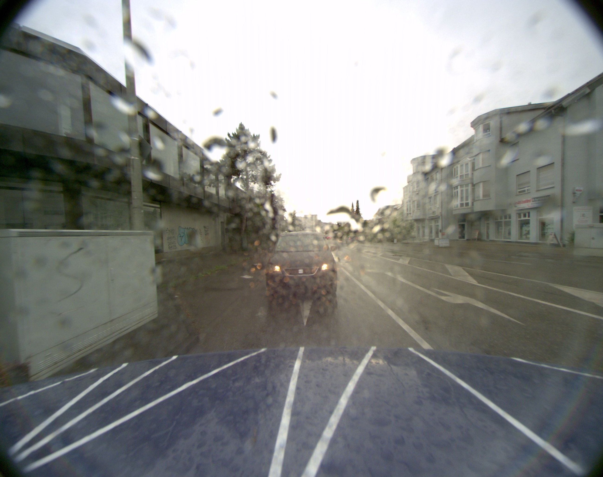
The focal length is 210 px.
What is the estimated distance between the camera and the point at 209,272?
9154 mm

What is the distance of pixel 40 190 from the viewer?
6.96 metres

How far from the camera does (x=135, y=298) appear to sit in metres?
3.35

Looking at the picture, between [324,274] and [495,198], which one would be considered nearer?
[324,274]

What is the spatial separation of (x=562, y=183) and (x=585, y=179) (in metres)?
1.13

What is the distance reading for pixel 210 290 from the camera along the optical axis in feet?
21.6

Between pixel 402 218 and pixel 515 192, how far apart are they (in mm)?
22020

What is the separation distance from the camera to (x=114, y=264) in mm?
2983

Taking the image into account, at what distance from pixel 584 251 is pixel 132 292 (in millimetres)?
17900

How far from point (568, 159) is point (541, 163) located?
1848 millimetres

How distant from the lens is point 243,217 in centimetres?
2200

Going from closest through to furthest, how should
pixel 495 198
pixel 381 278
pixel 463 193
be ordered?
pixel 381 278 < pixel 495 198 < pixel 463 193

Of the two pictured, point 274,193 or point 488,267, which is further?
point 274,193

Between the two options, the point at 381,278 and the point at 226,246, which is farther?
the point at 226,246

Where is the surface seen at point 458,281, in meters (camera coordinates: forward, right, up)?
(7.06, 5.18, -1.34)

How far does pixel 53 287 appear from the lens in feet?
7.40

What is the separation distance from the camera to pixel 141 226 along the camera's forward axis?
12.8m

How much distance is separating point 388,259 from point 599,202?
1443 cm

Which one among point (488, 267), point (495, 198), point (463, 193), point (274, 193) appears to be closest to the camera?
point (488, 267)

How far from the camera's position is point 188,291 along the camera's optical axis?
21.6ft

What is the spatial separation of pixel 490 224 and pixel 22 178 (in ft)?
105

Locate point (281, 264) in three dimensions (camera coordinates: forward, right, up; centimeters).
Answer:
(509, -51, -58)

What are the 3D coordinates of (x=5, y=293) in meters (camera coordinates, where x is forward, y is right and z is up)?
(1.89, -2.66, -0.47)
